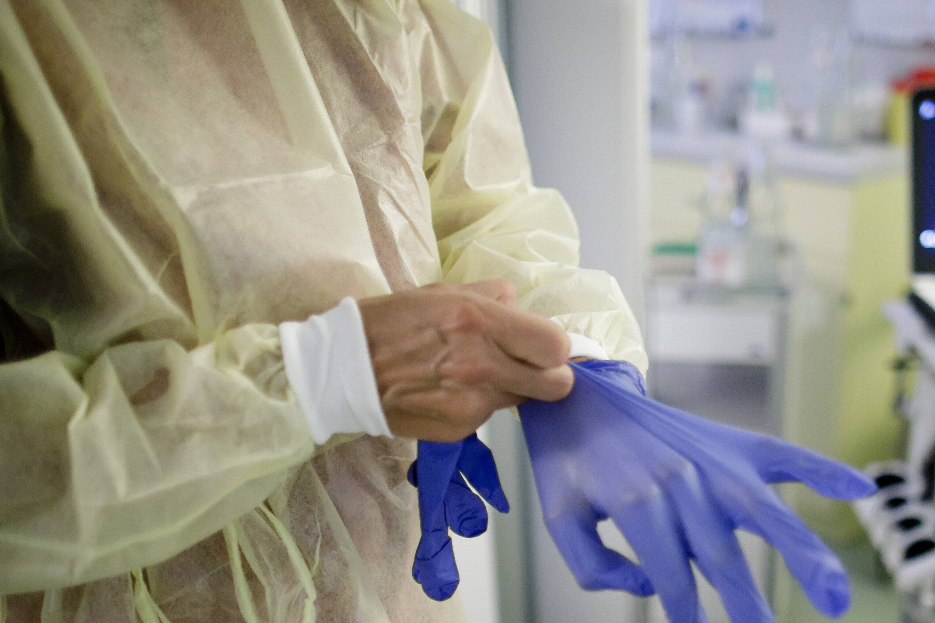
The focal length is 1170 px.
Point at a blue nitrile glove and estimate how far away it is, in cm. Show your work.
Location: (679, 507)
Edges: (524, 404), (843, 612)
Size in pixels = √((843 − 524)² + (612 − 404)²) = 381 px
True size ≈ 23.2 cm
Depth = focal length × true size / size in pixels = 1170 × 23.2 / 381 = 71.2 cm
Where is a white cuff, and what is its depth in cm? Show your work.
Location: (333, 372)
Edges: (315, 317), (352, 432)
Size in pixels = √((352 − 315)² + (432 − 317)²) = 121 px
True size ≈ 7.3 cm
Depth = focal length × true size / size in pixels = 1170 × 7.3 / 121 = 70.6 cm
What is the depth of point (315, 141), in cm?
74.5
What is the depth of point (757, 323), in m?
1.664
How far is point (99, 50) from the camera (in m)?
0.707
